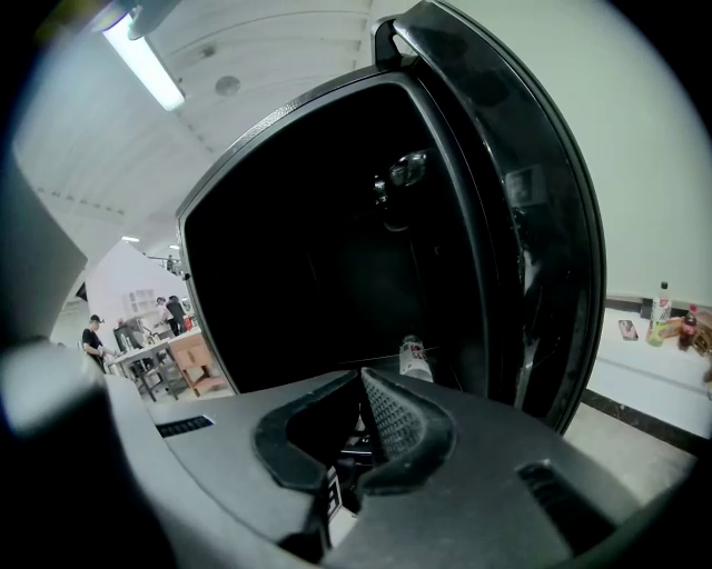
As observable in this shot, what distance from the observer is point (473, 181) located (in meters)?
0.093

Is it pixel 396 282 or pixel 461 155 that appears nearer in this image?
pixel 461 155

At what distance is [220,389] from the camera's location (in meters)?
1.606

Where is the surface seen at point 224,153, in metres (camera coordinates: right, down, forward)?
(-0.169, -0.164, 0.144)

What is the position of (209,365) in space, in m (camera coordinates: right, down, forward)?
(-1.853, 0.991, 1.565)

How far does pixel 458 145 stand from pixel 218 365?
41.0cm

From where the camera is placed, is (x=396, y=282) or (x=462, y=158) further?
(x=396, y=282)

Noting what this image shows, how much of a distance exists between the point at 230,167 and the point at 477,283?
279 mm

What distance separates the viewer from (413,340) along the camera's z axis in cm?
42.6

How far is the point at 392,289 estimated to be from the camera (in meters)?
0.444

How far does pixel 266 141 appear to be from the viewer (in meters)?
0.132

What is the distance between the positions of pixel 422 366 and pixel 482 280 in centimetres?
27.4

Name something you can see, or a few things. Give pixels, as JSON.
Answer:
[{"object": "fridge door", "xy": [523, 221]}]

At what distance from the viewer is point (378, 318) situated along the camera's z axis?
0.470 meters

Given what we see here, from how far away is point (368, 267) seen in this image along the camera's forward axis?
0.449 meters

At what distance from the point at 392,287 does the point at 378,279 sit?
41 mm

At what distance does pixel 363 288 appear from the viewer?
18.31 inches
